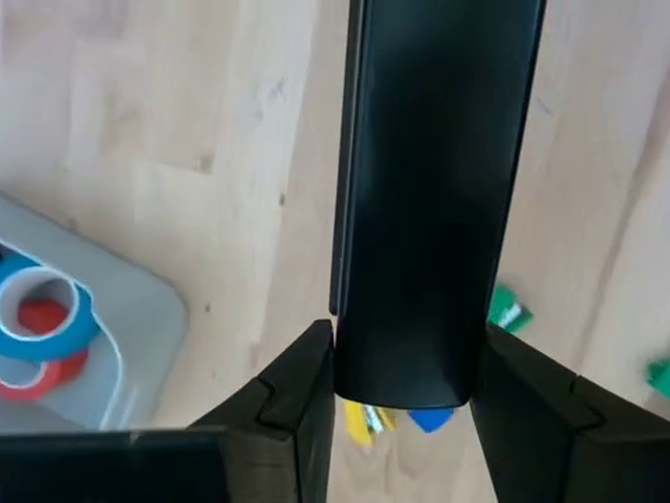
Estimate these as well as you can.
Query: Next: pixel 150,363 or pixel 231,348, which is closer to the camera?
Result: pixel 150,363
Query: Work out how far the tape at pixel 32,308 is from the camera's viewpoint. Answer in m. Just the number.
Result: 0.277
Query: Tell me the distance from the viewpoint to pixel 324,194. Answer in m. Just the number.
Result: 0.264
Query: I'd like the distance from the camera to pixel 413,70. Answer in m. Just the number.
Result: 0.075
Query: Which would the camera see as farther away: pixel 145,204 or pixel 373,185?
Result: pixel 145,204
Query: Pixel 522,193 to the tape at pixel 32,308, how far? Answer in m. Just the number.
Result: 0.294
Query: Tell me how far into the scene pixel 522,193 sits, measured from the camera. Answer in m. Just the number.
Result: 0.246
